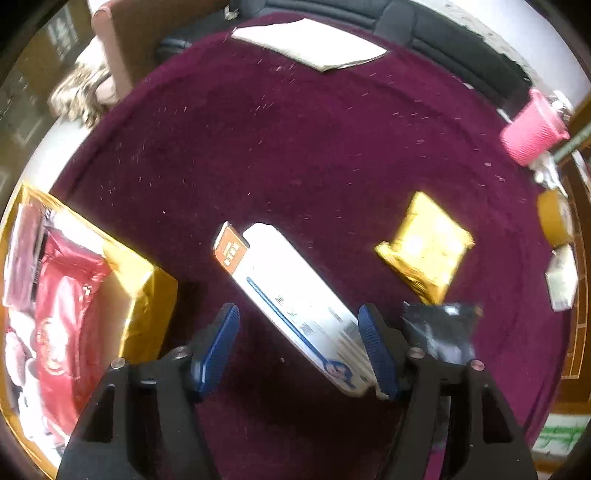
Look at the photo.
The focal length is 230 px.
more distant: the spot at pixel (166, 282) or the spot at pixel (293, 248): The spot at pixel (293, 248).
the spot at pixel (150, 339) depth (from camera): 4.1in.
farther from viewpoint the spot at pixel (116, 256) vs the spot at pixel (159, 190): The spot at pixel (159, 190).
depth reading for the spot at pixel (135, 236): 5.6in.
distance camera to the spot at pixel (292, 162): 6.8in.
